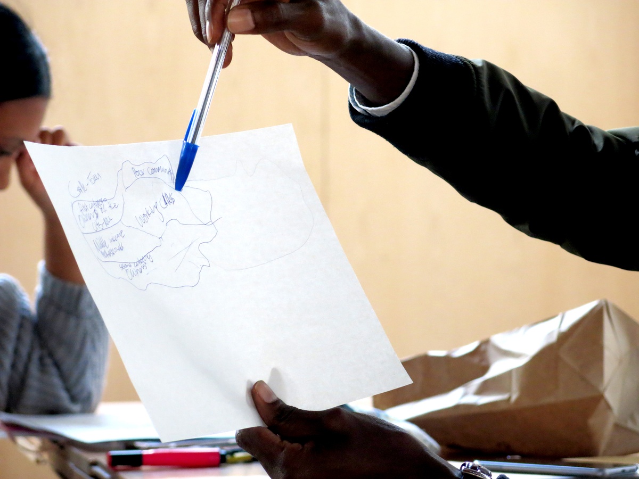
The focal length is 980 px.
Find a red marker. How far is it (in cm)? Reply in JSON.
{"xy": [174, 457], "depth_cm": 91.9}
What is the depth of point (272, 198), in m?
0.794
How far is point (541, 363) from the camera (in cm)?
97.3
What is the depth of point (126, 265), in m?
0.750
